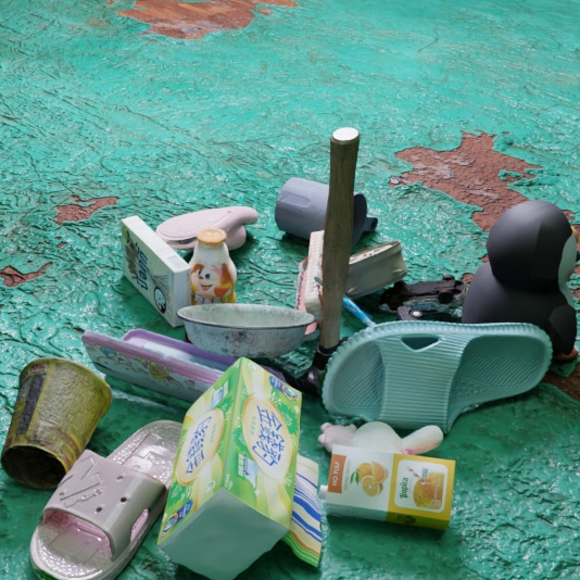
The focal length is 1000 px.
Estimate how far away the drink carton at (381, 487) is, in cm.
95.3
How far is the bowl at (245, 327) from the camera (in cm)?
112.4
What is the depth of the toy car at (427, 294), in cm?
125.2
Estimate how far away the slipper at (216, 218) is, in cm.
132.9
